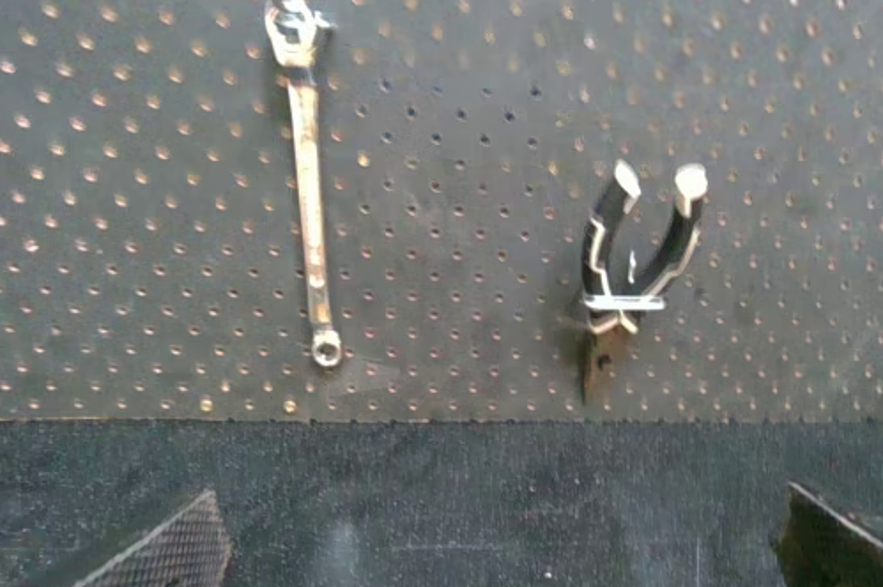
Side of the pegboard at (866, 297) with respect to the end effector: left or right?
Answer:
Hmm, right.
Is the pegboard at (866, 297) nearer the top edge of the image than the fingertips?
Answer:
Yes.
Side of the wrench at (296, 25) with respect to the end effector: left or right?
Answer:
Hmm, left.
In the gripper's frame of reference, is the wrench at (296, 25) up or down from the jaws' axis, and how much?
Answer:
It's 7.5 centimetres up.
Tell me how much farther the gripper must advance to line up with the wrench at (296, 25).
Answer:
22.9 centimetres or so.
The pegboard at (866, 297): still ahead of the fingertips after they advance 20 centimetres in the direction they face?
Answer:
Yes.
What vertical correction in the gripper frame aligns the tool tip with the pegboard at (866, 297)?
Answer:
It's 8.2 centimetres down in the gripper's frame.
